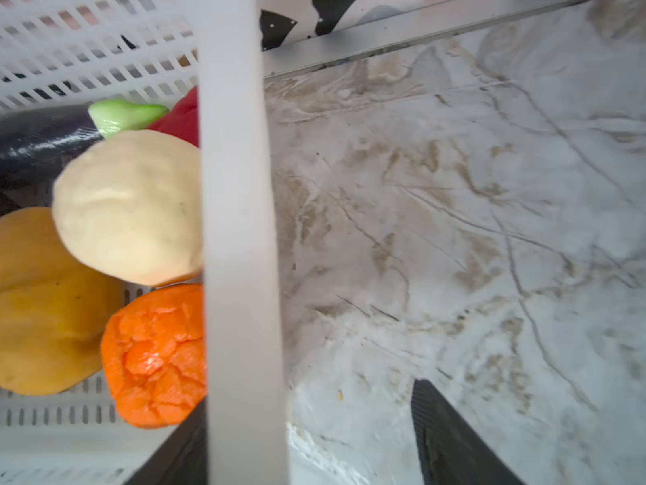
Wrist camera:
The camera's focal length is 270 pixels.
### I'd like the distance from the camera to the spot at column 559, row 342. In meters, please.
0.138 m

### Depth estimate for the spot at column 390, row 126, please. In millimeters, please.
164 mm

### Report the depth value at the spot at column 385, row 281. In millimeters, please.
153 mm

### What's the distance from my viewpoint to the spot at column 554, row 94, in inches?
6.0 in

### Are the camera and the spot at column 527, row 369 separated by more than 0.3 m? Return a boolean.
false

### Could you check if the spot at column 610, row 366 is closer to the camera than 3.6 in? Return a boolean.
false

